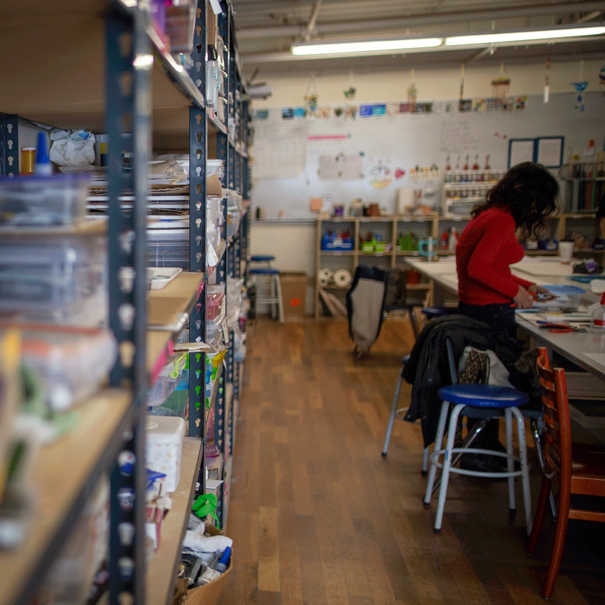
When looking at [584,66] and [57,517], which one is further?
[584,66]

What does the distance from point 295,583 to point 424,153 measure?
5448mm

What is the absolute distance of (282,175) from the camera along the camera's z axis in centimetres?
655

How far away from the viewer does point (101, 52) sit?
2.71ft

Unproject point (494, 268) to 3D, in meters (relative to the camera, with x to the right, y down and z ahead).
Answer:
(0.96, -0.17, 2.76)

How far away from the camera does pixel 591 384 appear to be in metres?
2.54

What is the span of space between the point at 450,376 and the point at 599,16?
16.2 feet

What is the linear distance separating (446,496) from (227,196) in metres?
1.69

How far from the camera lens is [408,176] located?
6.48 m

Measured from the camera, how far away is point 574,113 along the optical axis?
624 cm

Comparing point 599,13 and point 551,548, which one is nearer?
point 551,548

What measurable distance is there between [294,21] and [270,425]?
4.32 metres

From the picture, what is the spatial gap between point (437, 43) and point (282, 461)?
3659mm

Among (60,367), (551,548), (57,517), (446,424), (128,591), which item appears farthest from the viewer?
(446,424)

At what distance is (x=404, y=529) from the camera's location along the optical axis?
2279 mm

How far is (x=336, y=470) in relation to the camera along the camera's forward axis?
279 centimetres

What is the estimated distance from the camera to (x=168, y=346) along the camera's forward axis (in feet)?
2.58

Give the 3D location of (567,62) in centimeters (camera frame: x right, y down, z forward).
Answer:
(298, -270, 620)

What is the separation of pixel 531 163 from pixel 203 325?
2.01 m

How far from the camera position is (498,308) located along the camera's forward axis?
271cm

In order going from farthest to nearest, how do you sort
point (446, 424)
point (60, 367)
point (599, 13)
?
1. point (599, 13)
2. point (446, 424)
3. point (60, 367)

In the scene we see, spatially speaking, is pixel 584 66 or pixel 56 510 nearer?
pixel 56 510

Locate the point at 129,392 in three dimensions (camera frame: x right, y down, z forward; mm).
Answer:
(-190, 99, 603)
